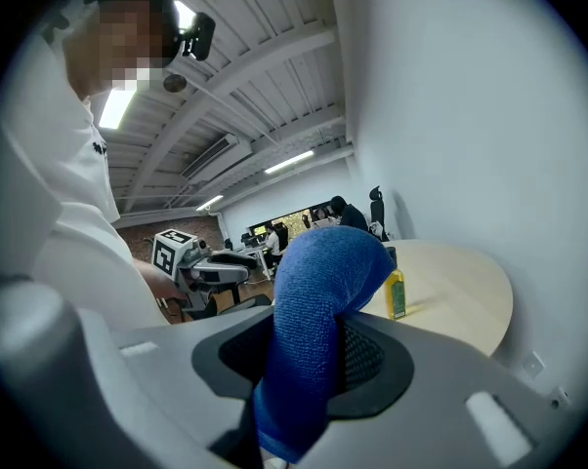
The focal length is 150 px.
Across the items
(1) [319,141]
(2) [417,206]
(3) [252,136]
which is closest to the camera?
(2) [417,206]

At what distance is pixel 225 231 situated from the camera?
5327mm

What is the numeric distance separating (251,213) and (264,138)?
2655 millimetres

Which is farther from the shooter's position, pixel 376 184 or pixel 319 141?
pixel 319 141

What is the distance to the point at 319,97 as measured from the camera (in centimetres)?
193.0

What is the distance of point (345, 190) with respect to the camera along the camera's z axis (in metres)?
3.898

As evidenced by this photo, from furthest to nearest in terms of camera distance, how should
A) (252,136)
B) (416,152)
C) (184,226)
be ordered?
(184,226) → (252,136) → (416,152)

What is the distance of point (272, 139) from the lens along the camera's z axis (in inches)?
90.83

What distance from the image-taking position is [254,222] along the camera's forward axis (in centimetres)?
494.6

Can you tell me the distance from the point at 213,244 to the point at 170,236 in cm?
546.1

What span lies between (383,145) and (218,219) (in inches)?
215.08

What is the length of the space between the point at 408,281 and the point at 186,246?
67.5cm

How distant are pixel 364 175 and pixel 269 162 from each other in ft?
8.554

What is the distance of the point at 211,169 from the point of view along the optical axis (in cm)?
266.9

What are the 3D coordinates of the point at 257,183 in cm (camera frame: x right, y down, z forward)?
(-111.5, -153.2, 429.1)

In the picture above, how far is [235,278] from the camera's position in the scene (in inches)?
9.29

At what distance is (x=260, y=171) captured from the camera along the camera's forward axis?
4.233 m

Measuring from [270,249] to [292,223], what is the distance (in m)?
1.770

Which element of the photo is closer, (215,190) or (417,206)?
(417,206)

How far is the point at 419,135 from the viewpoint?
0.684m

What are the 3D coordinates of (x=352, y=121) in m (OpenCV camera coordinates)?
(1.005, -2.024, 2.127)

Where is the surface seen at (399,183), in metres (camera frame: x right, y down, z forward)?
(1.118, -0.545, 1.303)

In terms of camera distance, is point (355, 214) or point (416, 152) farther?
point (355, 214)
